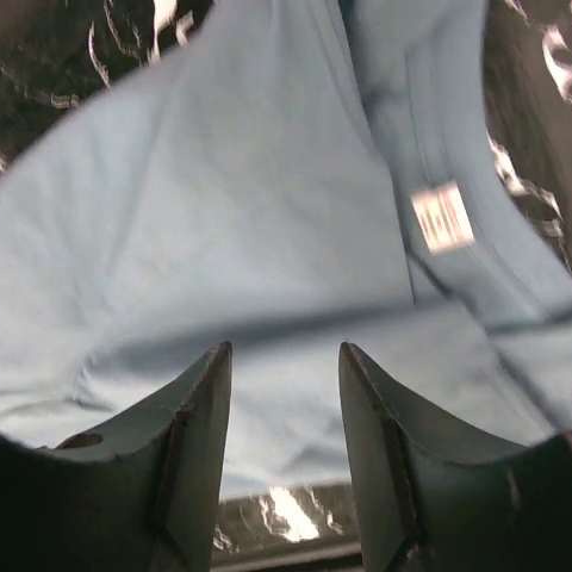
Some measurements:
**which direction does the white label need to be dragged to reach the cloth near (219, 199), right or left?**
Left.

**Does pushing the gripper 4 cm ahead make its fingertips undershoot the white label? (Y/N)**
Y.

